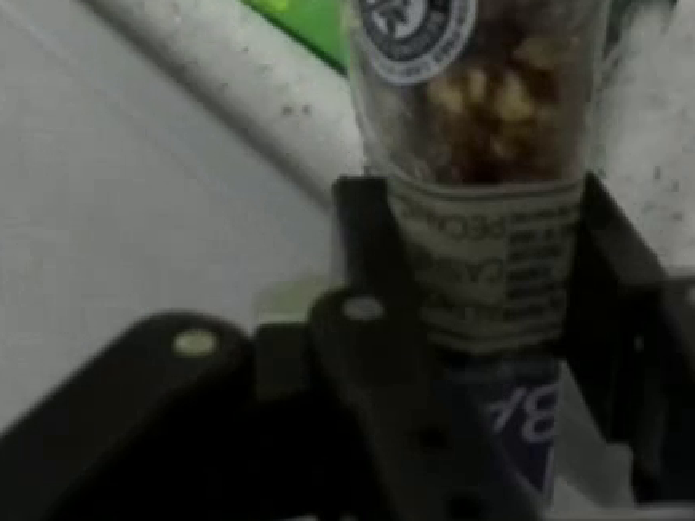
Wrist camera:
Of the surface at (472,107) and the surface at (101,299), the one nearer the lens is the surface at (472,107).
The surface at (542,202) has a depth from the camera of 5.8 inches.
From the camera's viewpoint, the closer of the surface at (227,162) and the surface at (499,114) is the surface at (499,114).
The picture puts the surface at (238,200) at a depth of 8.8 inches.
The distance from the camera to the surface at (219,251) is 9.0 inches.
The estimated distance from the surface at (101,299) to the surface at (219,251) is 1.1 inches.
